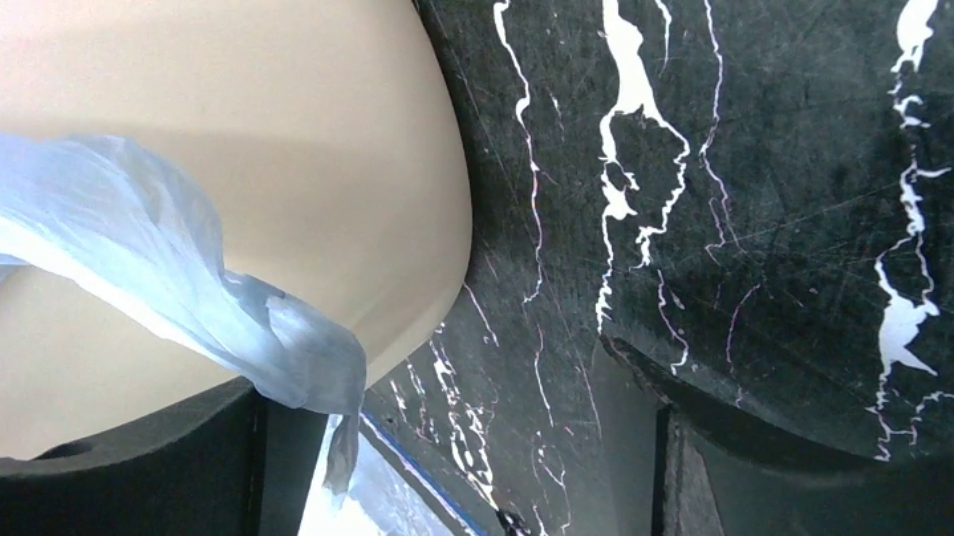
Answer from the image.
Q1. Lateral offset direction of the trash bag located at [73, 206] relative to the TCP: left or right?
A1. left

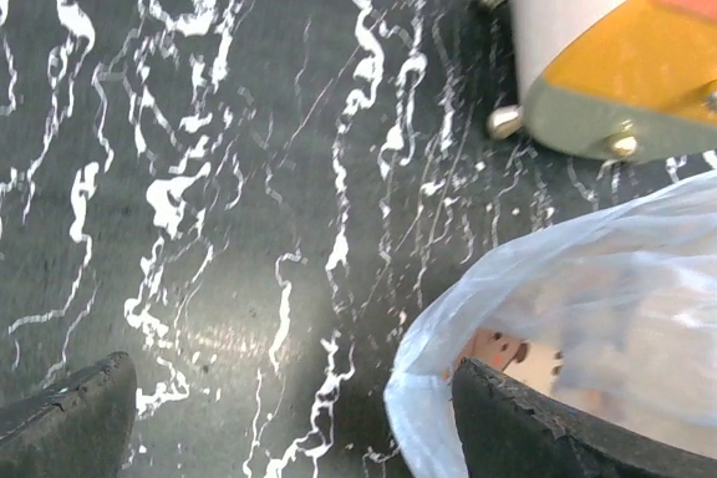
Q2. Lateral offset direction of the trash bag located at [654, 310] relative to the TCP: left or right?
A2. right

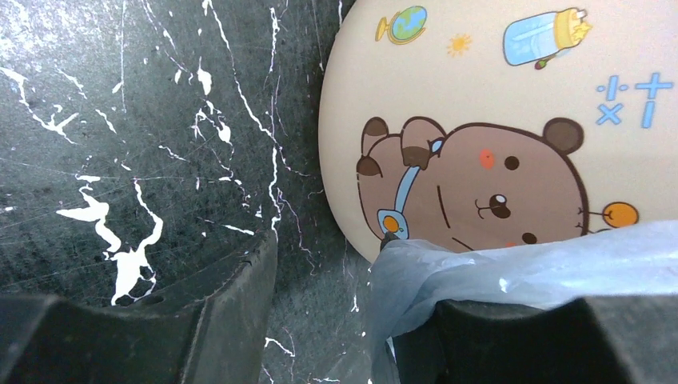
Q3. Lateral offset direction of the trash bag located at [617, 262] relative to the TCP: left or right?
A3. right

